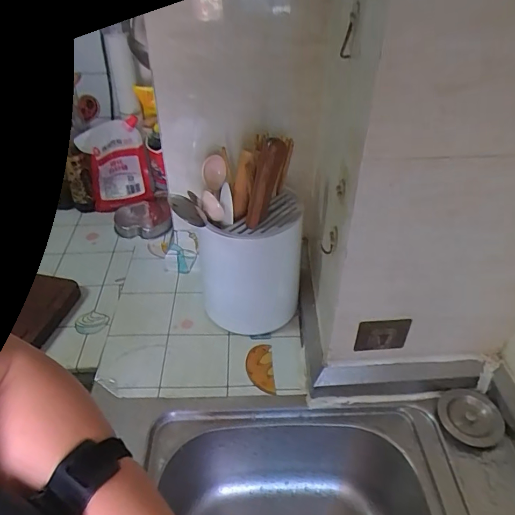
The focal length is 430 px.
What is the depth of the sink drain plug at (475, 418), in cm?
59.6
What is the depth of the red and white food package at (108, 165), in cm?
91.9
